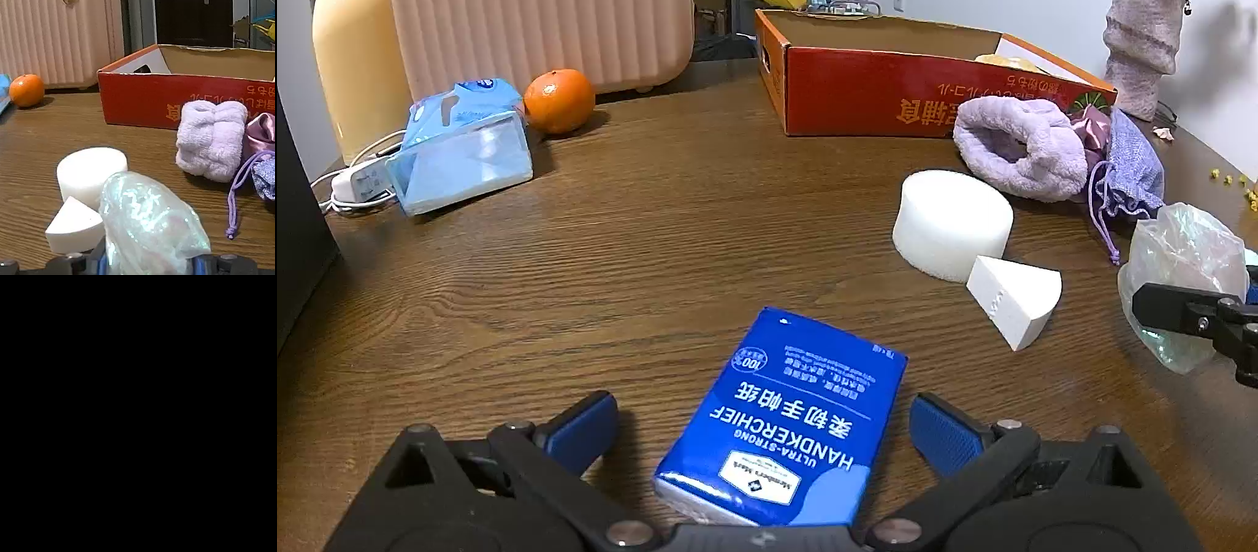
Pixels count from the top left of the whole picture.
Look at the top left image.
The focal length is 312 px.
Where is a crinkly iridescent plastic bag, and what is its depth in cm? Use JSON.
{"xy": [151, 236], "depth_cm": 10.8}
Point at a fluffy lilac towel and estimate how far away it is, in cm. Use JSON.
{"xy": [211, 140], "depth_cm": 24.1}
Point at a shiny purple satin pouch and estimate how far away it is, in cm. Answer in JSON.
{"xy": [269, 130], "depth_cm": 23.9}
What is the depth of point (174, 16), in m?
4.303
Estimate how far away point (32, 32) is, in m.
0.489
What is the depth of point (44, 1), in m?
0.455
